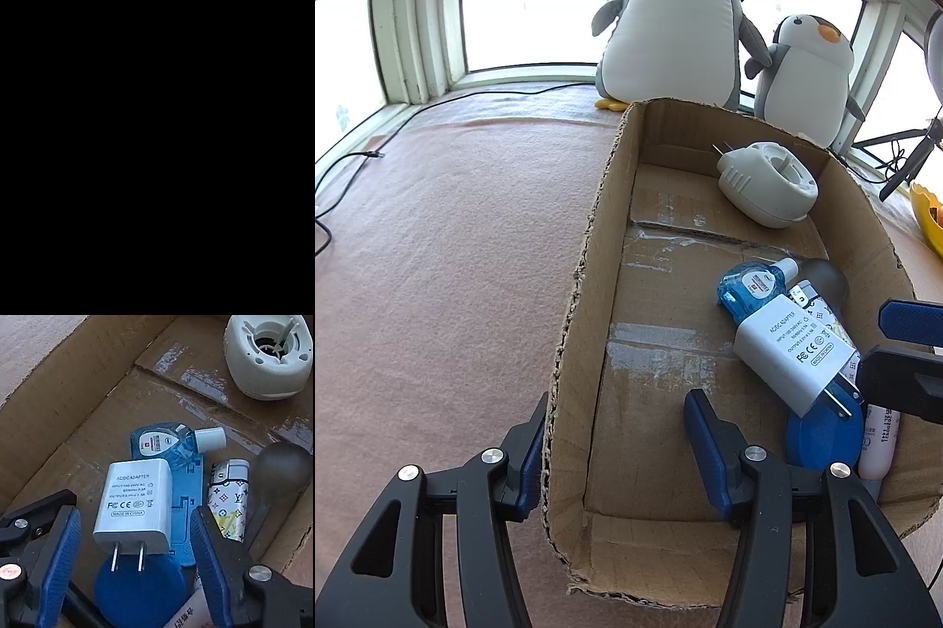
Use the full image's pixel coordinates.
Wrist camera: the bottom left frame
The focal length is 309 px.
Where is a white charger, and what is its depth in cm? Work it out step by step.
Position in the image: (133, 507)
Edges: (97, 514), (171, 514)
Span in pixels = 171 - 97 = 74 px
True span ~ 3.6 cm
Depth = focal length * true span / span in pixels = 309 * 3.6 / 74 = 15.0 cm
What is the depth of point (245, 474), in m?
0.168
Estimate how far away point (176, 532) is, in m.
0.167
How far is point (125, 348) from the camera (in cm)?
22.8
